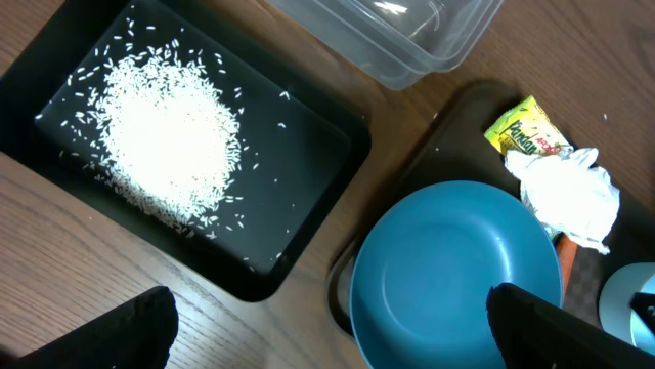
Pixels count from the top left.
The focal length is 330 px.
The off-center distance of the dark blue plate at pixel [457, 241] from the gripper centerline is 13.2cm to the right.
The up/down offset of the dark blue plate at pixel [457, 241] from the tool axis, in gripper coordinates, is 12.8cm down.
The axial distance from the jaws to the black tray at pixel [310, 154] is 23.5cm.
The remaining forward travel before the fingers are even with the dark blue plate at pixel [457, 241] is 21.0cm.
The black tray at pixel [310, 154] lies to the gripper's left.
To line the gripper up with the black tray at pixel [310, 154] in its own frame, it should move 1.8cm to the left and 4.3cm down.
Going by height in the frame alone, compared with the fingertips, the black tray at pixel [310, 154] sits higher.
